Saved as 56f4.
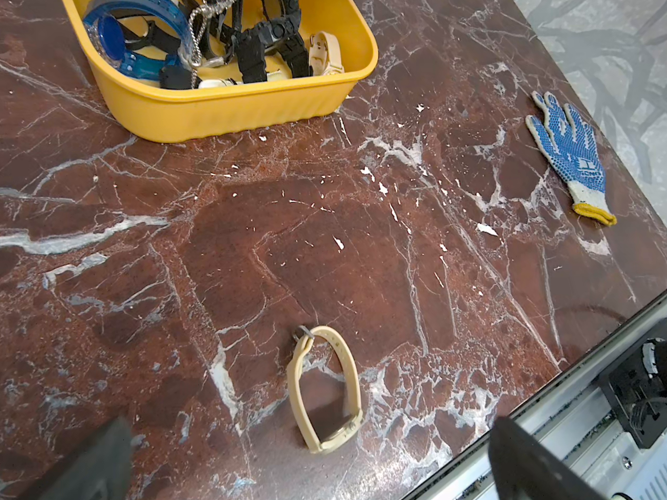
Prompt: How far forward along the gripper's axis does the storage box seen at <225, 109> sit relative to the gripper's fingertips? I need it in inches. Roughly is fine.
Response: Around 8 in

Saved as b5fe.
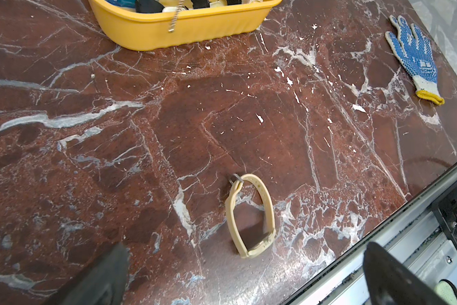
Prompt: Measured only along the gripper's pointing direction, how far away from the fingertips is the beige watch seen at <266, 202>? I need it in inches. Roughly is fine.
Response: Around 5 in

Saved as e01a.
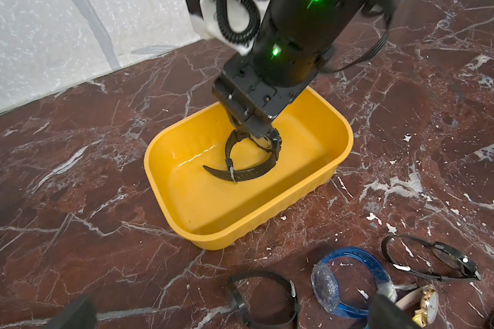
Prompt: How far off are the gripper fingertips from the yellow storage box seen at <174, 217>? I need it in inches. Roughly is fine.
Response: Around 9 in

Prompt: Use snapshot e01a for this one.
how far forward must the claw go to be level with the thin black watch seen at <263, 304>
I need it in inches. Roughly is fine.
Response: Around 5 in

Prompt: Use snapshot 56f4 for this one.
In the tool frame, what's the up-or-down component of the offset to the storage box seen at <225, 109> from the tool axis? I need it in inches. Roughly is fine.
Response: Up: 2 in

